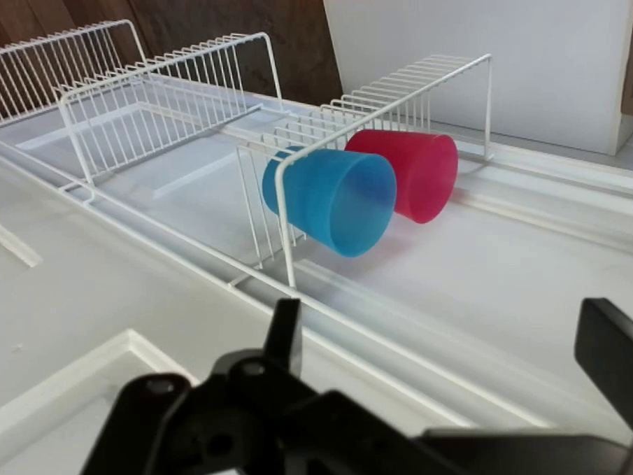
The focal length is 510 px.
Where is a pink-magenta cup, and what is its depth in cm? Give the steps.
Location: (415, 171)
Edge pixels: (397, 213), (403, 131)
Size in pixels = √((403 − 397)² + (213 − 131)²) = 82 px
Physical size ≈ 6.7 cm
Distance = focal length × physical size ÷ size in pixels = 510 × 6.7 ÷ 82 = 41.7 cm
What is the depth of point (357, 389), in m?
0.332
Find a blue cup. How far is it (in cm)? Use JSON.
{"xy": [331, 199], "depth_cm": 36.4}
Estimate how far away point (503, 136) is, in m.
1.179
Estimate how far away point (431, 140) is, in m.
0.405
